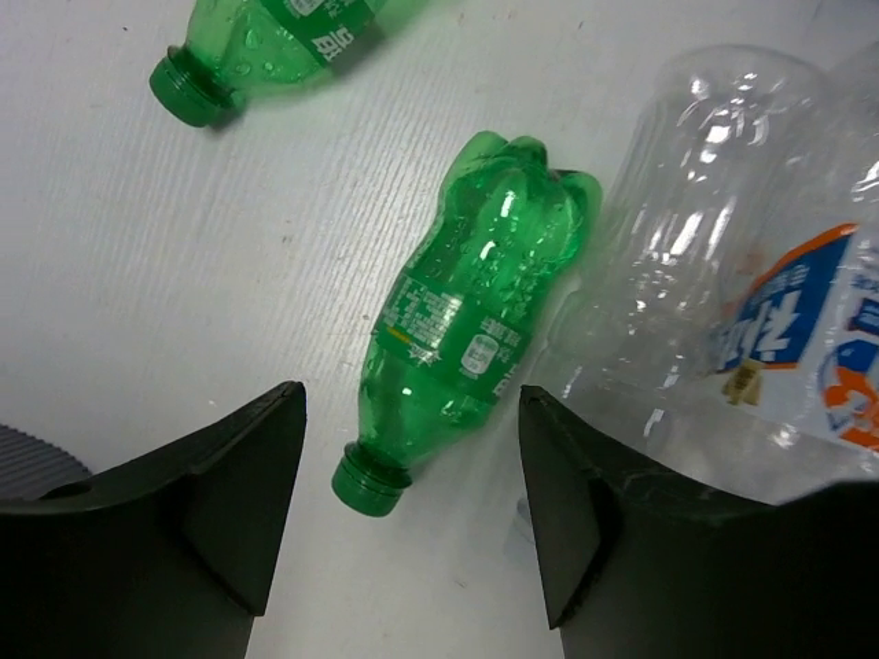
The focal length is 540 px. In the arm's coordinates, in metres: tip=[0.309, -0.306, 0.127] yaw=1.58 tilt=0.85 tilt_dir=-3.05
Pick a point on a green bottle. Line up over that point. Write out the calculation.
Green bottle: pixel (456, 326)
Going straight down, the gripper lands at: (427, 375)
Offset right in the image ≈ 0.011 m
Offset up in the image ≈ 0.018 m
Image right, in the arm's axes = (cos(yaw), sin(yaw)) = (cos(1.58), sin(1.58)) = (-0.009, 1.000)
Image up, in the arm's axes = (-sin(yaw), cos(yaw)) = (-1.000, -0.009)
Move = offset right × image right + offset up × image up = 0.011 × (-0.009, 1.000) + 0.018 × (-1.000, -0.009) = (-0.018, 0.011) m
New position = tip + move = (0.309, -0.306) + (-0.018, 0.011) = (0.291, -0.295) m
Length of the move = √((-0.018)² + 0.011²) = 0.021 m
Lined up to begin with (within 0.02 m)? 0.021 ≥ 0.02, so no
